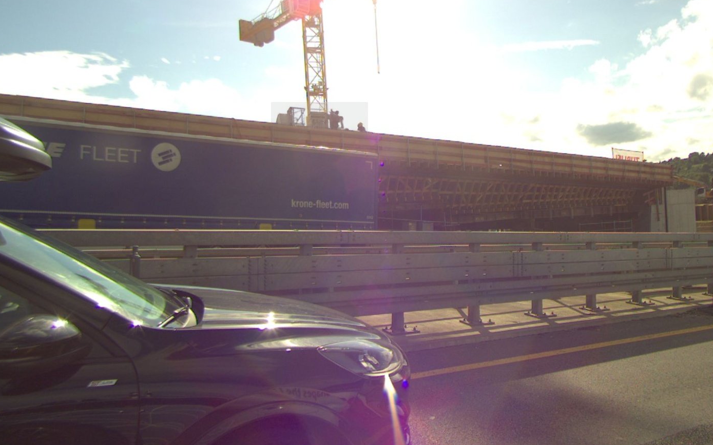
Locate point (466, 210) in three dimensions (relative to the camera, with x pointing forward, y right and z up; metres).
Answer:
(35.45, 7.88, 0.82)

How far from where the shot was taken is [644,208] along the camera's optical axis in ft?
122

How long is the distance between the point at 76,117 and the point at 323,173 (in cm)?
948

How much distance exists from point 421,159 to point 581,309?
62.5 ft

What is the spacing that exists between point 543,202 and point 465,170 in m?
8.25

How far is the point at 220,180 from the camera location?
15.9 metres

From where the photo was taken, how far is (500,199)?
32402mm

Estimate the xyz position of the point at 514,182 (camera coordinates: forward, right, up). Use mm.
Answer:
(34176, 10846, 2669)

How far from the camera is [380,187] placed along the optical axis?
1851 centimetres

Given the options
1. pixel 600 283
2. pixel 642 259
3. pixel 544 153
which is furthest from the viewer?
pixel 544 153

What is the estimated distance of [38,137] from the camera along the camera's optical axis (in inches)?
538

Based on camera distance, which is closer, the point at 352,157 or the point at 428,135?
the point at 352,157

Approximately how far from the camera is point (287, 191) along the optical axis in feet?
55.3

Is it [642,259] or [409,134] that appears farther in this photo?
[409,134]

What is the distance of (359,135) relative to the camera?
973 inches

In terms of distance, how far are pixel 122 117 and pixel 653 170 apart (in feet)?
115

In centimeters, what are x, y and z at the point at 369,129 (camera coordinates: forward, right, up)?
(2495, 67, 442)

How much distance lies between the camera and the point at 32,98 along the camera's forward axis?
18506mm

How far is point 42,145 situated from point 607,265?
13.8 meters

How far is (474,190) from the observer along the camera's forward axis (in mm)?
31016

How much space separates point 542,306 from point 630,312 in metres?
1.39

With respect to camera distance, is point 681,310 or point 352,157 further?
point 352,157

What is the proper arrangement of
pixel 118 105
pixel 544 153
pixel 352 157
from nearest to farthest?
1. pixel 352 157
2. pixel 118 105
3. pixel 544 153
